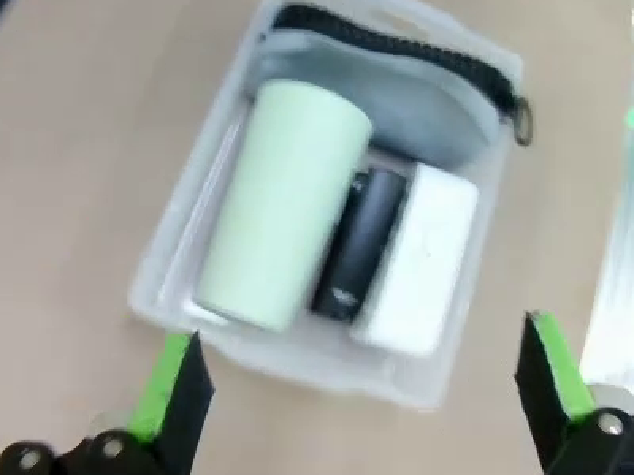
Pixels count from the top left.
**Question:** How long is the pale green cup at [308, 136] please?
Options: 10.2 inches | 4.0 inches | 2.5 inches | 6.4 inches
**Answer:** 6.4 inches

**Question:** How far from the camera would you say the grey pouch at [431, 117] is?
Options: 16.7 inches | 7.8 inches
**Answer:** 16.7 inches

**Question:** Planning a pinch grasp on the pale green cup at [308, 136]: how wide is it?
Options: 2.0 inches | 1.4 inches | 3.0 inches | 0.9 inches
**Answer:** 3.0 inches

